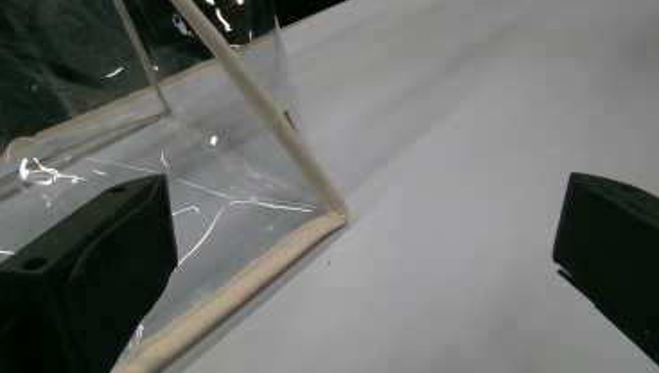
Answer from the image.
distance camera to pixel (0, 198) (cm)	28
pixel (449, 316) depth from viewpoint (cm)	15
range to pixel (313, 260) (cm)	18
